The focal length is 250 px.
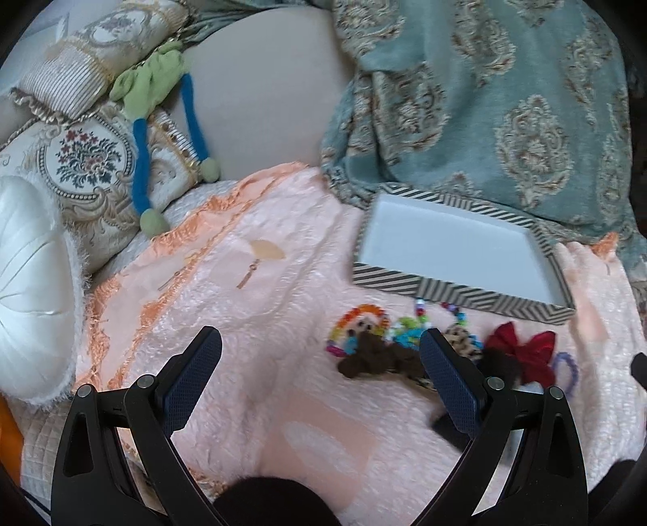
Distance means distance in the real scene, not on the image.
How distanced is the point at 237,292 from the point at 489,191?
1.635ft

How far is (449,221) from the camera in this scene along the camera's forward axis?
0.405 metres

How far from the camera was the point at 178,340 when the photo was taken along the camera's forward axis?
248 mm

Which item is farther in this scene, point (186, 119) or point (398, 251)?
point (186, 119)

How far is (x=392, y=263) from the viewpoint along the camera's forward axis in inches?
13.04

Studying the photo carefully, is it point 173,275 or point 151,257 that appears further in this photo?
point 151,257

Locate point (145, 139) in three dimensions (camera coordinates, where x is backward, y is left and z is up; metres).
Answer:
(-0.461, 0.448, 0.321)

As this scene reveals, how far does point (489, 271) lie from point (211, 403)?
1.292 feet

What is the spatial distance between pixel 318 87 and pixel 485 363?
60.2 centimetres

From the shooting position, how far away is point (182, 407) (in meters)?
0.065

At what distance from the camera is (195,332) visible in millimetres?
259

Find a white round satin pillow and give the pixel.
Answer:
[28,291]

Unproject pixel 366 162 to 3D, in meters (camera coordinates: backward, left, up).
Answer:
(-0.467, -0.094, 0.208)

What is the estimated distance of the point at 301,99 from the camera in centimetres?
50.2

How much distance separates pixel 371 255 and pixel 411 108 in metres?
0.348

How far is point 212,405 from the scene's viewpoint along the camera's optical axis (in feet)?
0.639

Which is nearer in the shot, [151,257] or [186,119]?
[151,257]

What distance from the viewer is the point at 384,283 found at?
0.939ft
